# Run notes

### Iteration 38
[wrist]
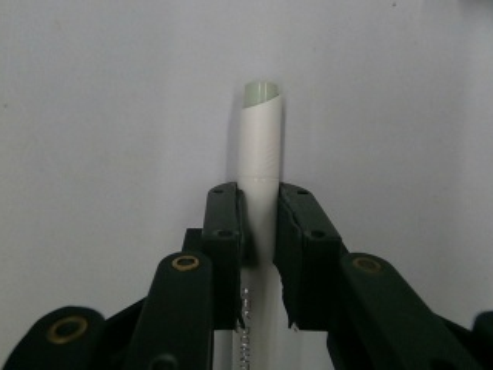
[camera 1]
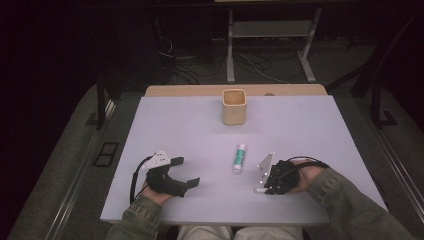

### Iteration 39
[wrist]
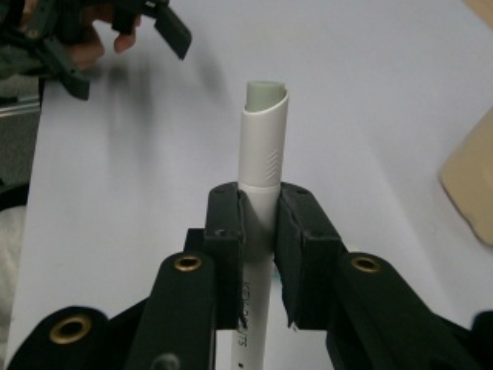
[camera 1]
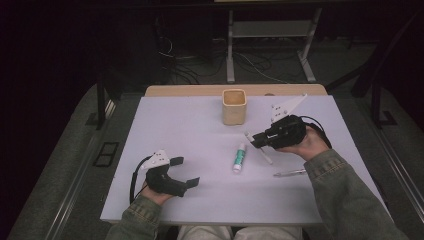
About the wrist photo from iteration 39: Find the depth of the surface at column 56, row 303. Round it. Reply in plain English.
The depth is 23 cm.
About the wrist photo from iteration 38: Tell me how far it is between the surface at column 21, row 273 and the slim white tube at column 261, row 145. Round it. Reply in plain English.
Best guess: 9 cm.
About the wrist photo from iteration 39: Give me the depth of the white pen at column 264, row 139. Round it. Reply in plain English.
That's 8 cm.
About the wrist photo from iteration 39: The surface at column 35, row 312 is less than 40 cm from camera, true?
Yes.
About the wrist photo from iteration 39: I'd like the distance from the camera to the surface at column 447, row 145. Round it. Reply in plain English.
Close to 31 cm.
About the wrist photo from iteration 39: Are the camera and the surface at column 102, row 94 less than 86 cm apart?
Yes.
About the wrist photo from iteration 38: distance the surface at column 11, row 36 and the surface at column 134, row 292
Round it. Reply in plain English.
My estimate is 9 cm.
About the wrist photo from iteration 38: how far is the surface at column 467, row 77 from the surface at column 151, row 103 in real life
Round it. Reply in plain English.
Around 10 cm.
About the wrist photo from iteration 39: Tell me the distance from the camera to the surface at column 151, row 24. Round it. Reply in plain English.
Its depth is about 41 cm.
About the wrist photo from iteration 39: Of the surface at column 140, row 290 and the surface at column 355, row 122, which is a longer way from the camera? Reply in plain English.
It would be the surface at column 355, row 122.
